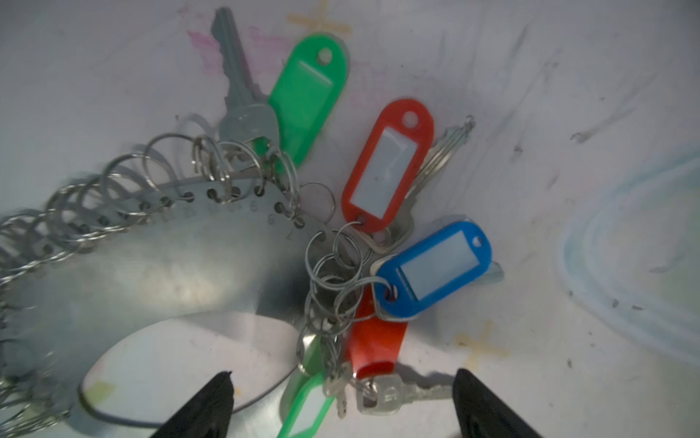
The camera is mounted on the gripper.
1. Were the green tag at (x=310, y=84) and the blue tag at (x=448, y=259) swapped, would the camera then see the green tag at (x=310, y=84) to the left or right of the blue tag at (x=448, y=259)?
right
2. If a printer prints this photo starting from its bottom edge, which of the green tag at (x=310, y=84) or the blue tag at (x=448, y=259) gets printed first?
the blue tag
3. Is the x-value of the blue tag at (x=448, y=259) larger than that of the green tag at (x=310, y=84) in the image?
yes
